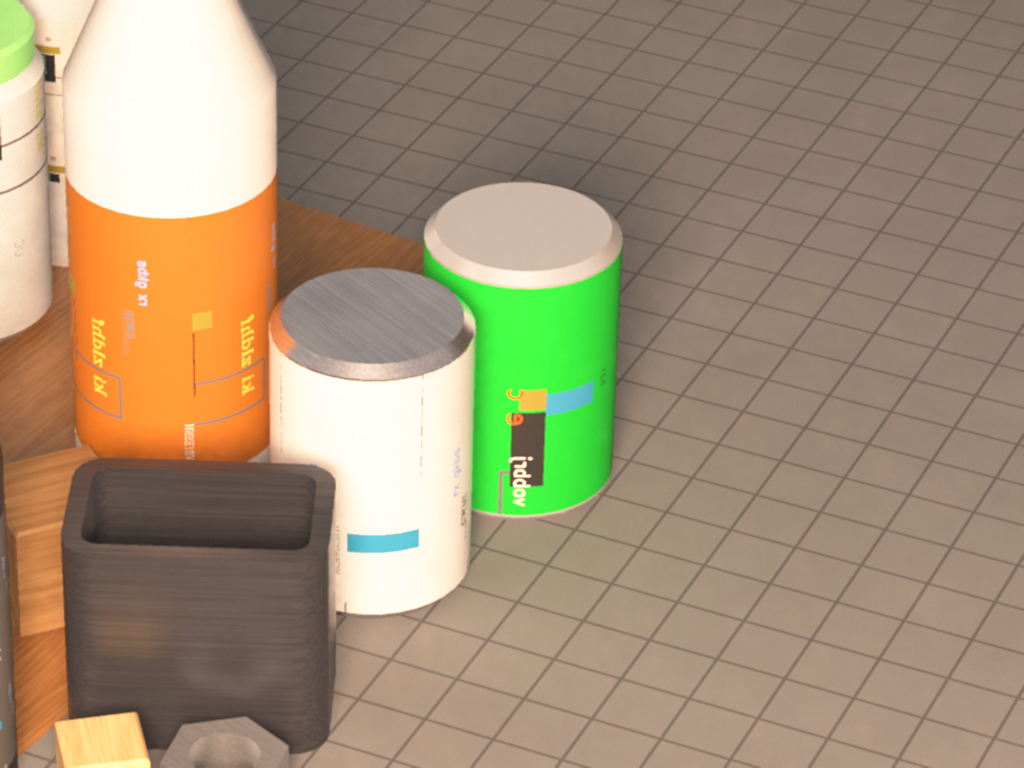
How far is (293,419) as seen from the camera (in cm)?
144.2

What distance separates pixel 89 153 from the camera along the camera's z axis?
142.1 centimetres

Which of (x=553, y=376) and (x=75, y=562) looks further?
(x=553, y=376)

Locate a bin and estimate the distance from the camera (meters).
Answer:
[201,595], 1.374 meters

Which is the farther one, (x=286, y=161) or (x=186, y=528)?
(x=286, y=161)

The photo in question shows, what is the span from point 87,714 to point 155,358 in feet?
0.444

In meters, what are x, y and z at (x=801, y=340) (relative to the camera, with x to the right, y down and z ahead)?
(0.118, -0.018, 1.651)

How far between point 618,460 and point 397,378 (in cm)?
17.5

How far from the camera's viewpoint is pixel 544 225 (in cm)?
150.5

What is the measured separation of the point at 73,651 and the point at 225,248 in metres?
0.155

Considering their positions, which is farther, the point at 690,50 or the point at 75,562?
the point at 690,50

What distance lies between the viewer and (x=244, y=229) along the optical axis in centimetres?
143.9

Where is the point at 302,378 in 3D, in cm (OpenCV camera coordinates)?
(-7.4, -0.2, 142.9)

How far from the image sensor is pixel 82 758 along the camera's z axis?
4.460ft

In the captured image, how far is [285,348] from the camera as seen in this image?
143.3 cm

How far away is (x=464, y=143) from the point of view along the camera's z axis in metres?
1.783

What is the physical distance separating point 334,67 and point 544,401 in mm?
380

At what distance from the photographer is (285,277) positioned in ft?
5.518
